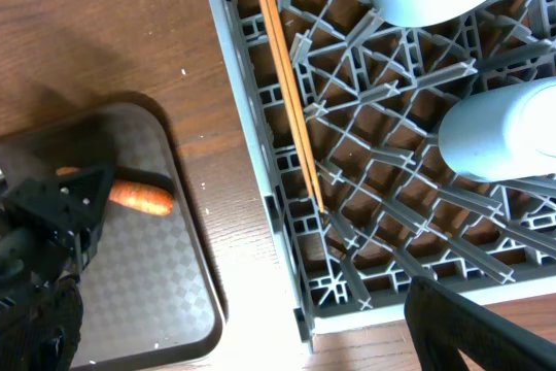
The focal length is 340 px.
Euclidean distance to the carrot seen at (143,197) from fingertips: 0.272 meters
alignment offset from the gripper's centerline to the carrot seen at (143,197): 0.098 meters left, 0.086 meters down
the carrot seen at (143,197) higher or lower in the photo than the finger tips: higher
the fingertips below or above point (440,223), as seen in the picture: below
